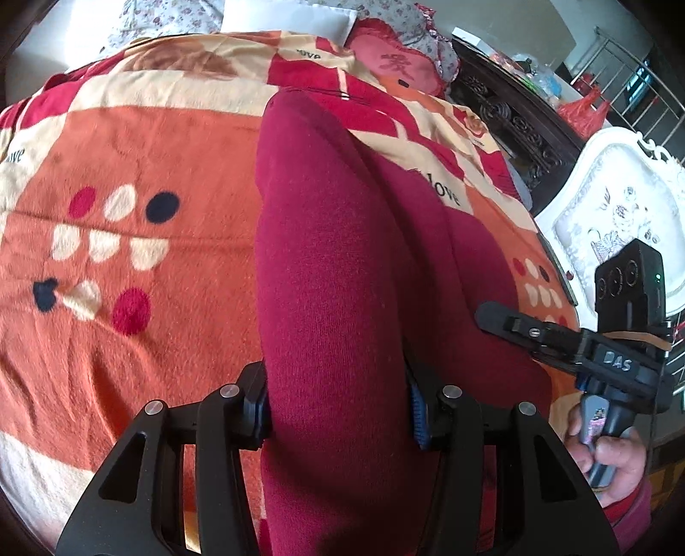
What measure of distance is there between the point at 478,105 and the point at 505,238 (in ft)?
3.479

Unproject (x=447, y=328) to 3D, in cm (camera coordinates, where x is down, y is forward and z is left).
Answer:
(2.8, 14.0, -6.2)

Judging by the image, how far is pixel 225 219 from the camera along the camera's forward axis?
0.582 ft

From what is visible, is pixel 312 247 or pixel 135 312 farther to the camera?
pixel 135 312

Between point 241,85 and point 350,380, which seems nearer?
point 350,380

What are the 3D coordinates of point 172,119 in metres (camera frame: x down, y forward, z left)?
(-0.154, 0.181, 0.160)

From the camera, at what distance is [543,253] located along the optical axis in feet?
1.269

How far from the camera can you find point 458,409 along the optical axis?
0.219 feet

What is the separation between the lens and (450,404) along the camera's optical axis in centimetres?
6.9

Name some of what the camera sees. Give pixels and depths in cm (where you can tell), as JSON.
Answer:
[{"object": "dark red knit garment", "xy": [334, 273], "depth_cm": 8.4}, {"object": "white ornate chair", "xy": [612, 205]}, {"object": "red heart cushion", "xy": [394, 64], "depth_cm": 63.5}]

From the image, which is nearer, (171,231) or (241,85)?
(171,231)

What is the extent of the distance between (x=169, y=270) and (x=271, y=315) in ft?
0.351

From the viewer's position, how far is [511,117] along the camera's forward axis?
2.643 feet

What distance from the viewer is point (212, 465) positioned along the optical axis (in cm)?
4.6

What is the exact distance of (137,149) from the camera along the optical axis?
0.166m

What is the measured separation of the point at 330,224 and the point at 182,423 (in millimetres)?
84

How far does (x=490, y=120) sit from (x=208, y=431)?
1.378 m

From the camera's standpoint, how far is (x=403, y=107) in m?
0.410
